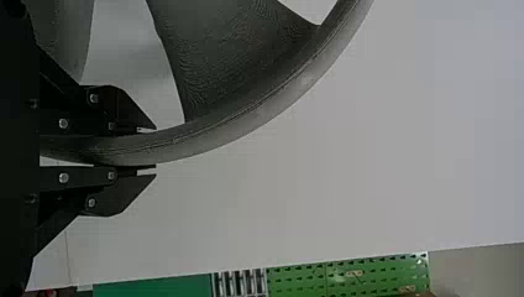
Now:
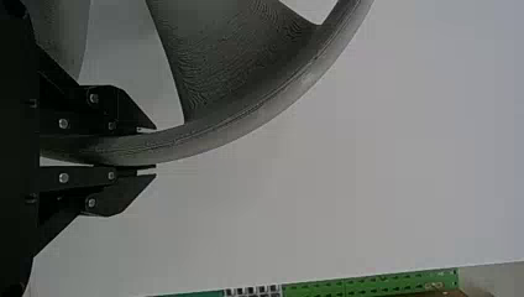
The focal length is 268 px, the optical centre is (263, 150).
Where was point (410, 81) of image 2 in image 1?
[369, 114]
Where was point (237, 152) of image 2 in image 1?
[240, 165]
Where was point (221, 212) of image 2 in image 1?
[226, 210]
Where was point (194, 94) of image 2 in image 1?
moved
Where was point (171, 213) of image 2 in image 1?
[187, 211]
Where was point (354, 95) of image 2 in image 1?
[327, 124]
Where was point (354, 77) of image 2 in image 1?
[328, 110]
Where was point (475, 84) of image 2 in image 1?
[414, 118]
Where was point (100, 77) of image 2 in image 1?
hidden
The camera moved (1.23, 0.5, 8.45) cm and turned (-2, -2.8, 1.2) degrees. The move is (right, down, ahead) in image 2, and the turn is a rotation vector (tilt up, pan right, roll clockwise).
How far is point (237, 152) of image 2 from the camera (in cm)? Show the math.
In image 1: (240, 165)
Lens distortion: small
With the camera's turn undone = (240, 165) rotated by (2, 2.8, -1.2) degrees = (253, 156)
Disparity in x = 253 − 237 = 16 px
Pixels from centre = 253 − 263 = -10 px
Depth = (focal length × move right − pixels from centre × move ahead) ÷ disparity = (268 × 1.23 − (-10) × 8.45) ÷ 16 = (329.64 − (-84.5)) ÷ 16 = 414.14 ÷ 16 = 25.9 cm
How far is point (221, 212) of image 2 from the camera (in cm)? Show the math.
In image 1: (226, 210)
Lens distortion: small
With the camera's turn undone = (226, 210) rotated by (2, 2.8, -1.2) degrees = (241, 201)
Disparity in x = 241 − 221 = 20 px
Pixels from centre = 241 − 263 = -22 px
Depth = (focal length × move right − pixels from centre × move ahead) ÷ disparity = (268 × 1.23 − (-22) × 8.45) ÷ 20 = (329.64 − (-185.9)) ÷ 20 = 515.54 ÷ 20 = 25.8 cm
